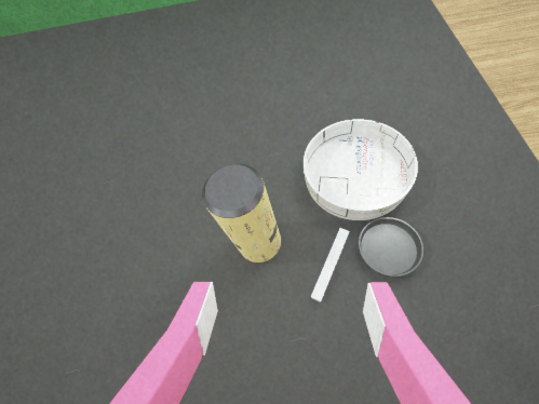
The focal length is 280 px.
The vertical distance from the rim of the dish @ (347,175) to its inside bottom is 1 in.
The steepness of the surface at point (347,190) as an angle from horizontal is 0°.
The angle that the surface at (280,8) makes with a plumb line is 90°.
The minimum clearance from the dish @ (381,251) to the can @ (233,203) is 4 in.
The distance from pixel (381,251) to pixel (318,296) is 4 in.
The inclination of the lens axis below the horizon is 60°.
